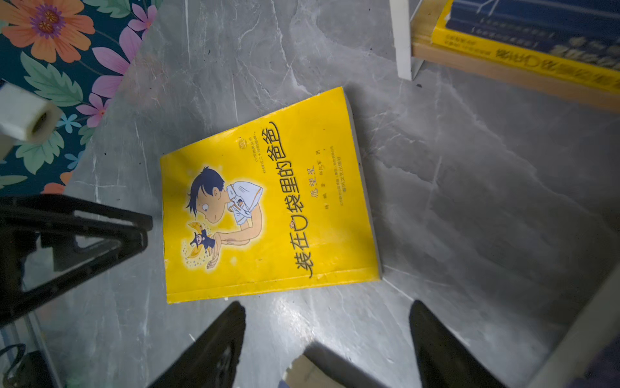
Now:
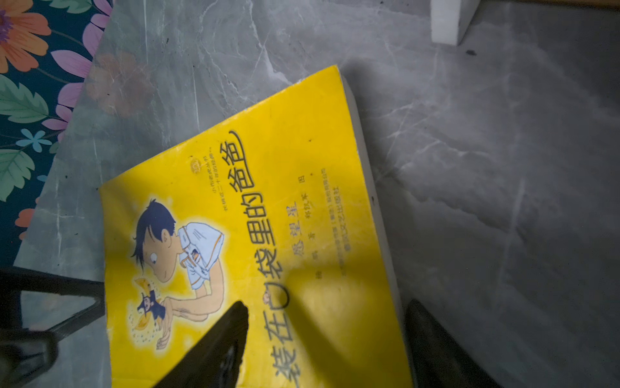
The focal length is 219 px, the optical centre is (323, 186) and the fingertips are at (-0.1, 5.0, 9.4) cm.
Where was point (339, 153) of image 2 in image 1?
[342, 137]
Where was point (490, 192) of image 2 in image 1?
[424, 162]
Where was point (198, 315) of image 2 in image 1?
[241, 241]
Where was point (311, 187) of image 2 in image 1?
[323, 157]
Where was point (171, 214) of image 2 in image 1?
[221, 176]
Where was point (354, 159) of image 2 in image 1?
[350, 141]
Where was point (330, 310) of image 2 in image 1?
[333, 226]
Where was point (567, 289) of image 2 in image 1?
[457, 209]
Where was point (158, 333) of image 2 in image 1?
[208, 257]
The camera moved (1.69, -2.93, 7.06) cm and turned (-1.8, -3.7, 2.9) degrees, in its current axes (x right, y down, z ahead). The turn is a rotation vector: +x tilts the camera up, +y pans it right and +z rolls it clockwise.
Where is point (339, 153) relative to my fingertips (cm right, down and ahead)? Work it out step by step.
Same point in image 1: (342, 137)
Lens distortion: small, but non-square pixels can throw off triangulation
Estimated depth ≈ 10.0 cm
Right of the camera = (x - centre x) · depth / focal length = (339 - 323) · 10.0 / 219 = 0.7 cm
Down from the camera = (y - centre y) · depth / focal length = (153 - 186) · 10.0 / 219 = -1.5 cm
Offset = (right, down, depth) - fingertips = (0.7, -1.5, 10.0) - (-0.1, 5.0, 9.4) = (0.8, -6.5, 0.6) cm
Would closing now pinch that exact spot? no
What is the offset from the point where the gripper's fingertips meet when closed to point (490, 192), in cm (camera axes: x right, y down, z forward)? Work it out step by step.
Same point in image 1: (424, 162)
Lens distortion: small
Without the rotation = (424, 162) rotated by (1.8, 3.7, -2.9) degrees = (441, 148)
Disparity in x = 441 - 490 = -49 px
Pixels from centre = 441 - 323 = 118 px
Depth = (focal length · move right - pixels from centre · move ahead) / disparity = (219 · 1.69 - 118 · 7.06) / (-49) = (370.11 - 833.08) / (-49) = -462.97 / (-49) = 9.4 cm
Right of the camera = (x - centre x) · depth / focal length = (490 - 323) · 9.4 / 219 = 7.2 cm
Down from the camera = (y - centre y) · depth / focal length = (192 - 186) · 9.4 / 219 = 0.3 cm
Offset = (right, down, depth) - fingertips = (7.2, 0.3, 9.4) - (-0.1, 5.0, 9.4) = (7.3, -4.7, 0.0) cm
Would closing now pinch that exact spot? no
